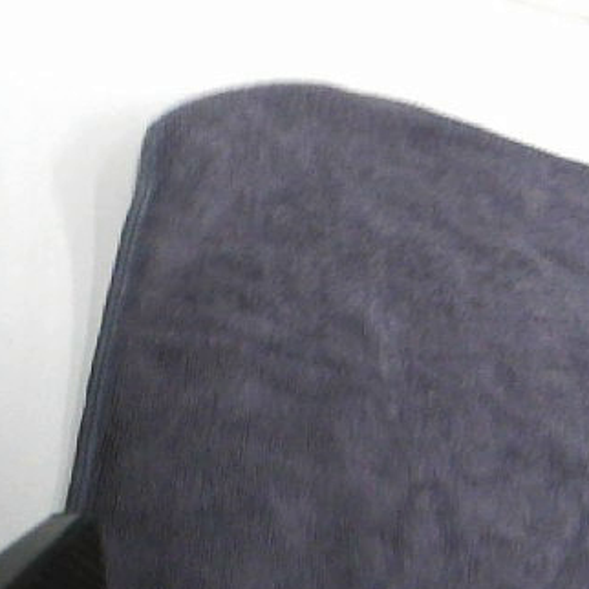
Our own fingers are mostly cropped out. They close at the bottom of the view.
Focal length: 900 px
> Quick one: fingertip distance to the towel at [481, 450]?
about 8.2 in
